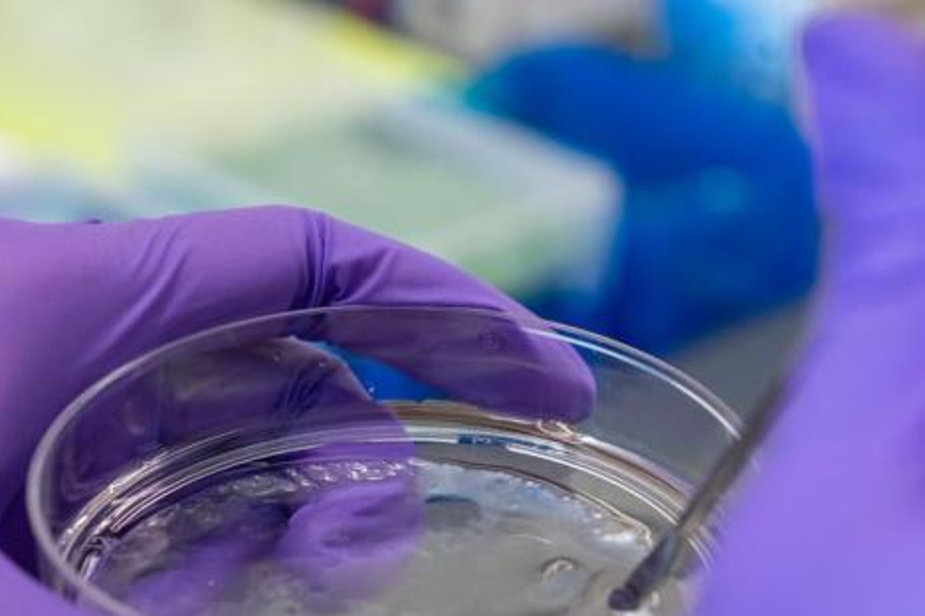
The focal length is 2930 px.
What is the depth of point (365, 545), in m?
0.379
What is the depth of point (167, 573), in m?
0.374
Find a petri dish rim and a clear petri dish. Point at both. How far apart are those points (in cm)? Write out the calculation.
Petri dish rim: pixel (294, 315), depth ≈ 38.3 cm
Clear petri dish: pixel (391, 539), depth ≈ 38.0 cm
Gap across the image ≈ 3.2 cm
Depth gap = 38.3 - 38.0 = 0.3 cm
Total distance = sqrt(gap across the image^2 + depth gap^2) = sqrt(3.2^2 + 0.3^2) = 3.2 cm
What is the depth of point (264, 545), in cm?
38.1
